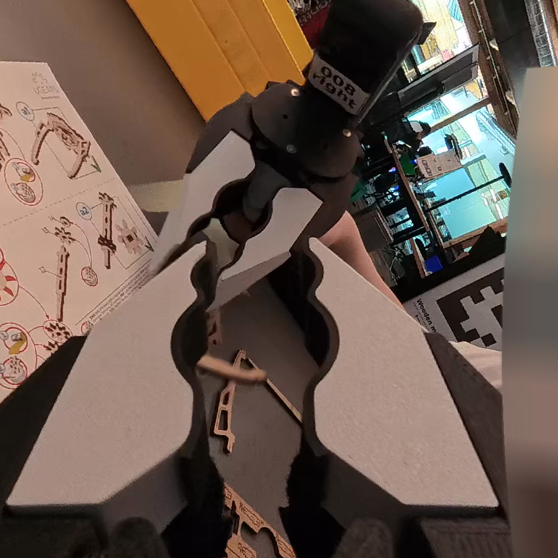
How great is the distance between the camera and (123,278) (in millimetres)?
236

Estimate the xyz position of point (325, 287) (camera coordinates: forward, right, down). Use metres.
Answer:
(0.110, 0.011, 0.002)

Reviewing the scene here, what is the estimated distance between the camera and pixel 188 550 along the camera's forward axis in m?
0.199

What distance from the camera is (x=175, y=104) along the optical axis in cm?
39.4

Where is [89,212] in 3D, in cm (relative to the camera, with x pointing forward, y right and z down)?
(23.5, -10.0, -3.5)

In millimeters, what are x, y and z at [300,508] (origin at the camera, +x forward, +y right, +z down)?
(293, 13, 149)

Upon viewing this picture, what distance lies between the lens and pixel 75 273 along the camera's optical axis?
20.6cm

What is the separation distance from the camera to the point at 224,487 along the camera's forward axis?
0.238 metres

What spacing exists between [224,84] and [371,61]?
0.697 feet

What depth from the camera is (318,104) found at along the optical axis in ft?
0.946

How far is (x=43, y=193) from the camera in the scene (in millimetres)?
209

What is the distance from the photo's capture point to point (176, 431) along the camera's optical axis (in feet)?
0.240

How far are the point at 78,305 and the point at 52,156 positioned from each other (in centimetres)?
8.2

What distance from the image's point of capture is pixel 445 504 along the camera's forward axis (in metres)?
0.064

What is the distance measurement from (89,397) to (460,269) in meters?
0.862
